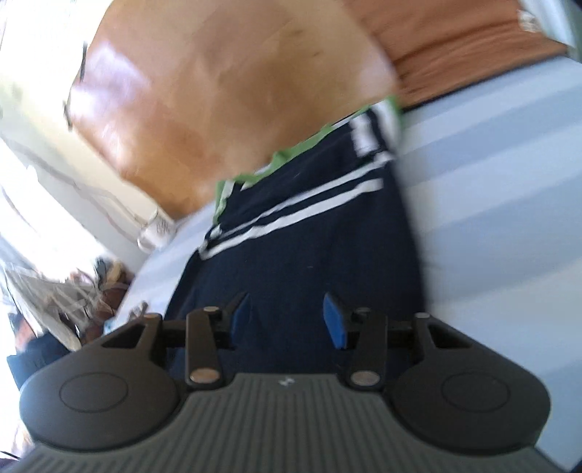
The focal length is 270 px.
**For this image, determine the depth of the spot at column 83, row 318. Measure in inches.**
28.7 inches

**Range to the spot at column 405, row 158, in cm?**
26.2 centimeters

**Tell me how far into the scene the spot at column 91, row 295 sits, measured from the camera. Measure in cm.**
78.6 centimeters

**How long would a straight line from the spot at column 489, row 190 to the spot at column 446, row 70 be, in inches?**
11.1 inches

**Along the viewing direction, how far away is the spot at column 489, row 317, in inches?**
4.6 inches

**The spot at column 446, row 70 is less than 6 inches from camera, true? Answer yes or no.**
no

